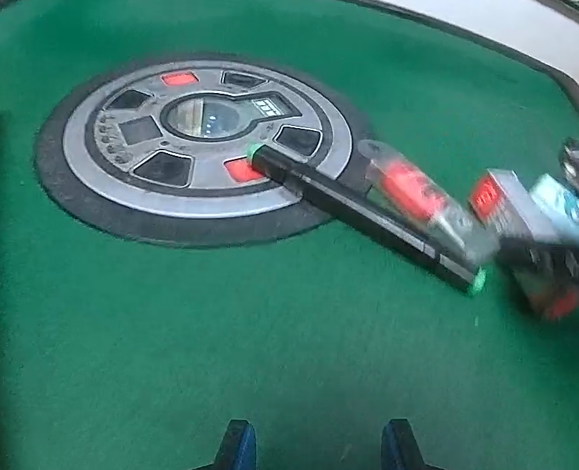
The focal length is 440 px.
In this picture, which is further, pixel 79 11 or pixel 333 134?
pixel 79 11

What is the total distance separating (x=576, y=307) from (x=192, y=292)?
0.219 m

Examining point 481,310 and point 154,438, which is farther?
point 481,310

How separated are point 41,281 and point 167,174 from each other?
0.298 ft

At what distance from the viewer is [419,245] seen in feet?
0.708

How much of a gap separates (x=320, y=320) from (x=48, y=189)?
0.164 meters

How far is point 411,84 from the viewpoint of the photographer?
0.385 metres

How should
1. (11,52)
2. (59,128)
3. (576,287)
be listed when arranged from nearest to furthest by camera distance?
(576,287), (59,128), (11,52)

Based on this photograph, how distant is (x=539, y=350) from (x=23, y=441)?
0.240 m

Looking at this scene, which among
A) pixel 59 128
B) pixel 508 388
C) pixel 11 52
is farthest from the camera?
pixel 11 52

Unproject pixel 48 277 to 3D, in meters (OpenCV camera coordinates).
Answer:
(-0.110, 0.015, 0.180)

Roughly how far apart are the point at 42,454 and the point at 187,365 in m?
0.067

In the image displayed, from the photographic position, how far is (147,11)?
432 millimetres

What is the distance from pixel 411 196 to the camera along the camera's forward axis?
0.800ft

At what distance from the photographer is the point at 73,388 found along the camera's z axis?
0.146 meters

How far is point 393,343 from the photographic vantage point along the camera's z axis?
185 millimetres

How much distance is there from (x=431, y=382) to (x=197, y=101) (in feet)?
0.770

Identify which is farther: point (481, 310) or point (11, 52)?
point (11, 52)

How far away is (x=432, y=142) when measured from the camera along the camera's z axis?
31.4 cm

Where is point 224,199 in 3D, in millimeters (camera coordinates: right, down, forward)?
(-34, -19, 229)

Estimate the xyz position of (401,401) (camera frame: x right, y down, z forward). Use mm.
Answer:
(45, 67, 165)

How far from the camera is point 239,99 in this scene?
30.5 cm

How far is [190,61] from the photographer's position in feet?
1.127
